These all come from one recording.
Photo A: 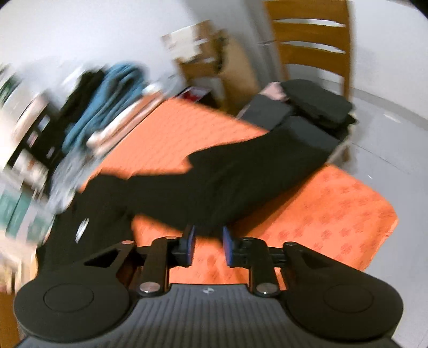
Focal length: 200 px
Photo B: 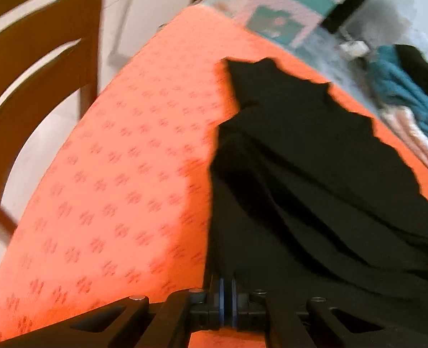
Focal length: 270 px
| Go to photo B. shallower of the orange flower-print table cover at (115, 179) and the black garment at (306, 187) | The orange flower-print table cover |
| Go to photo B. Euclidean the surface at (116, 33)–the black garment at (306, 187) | 1.400 meters |
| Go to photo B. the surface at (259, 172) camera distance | 0.237 meters |
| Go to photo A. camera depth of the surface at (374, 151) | 0.899 meters |
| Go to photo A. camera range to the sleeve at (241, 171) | 0.250 meters |
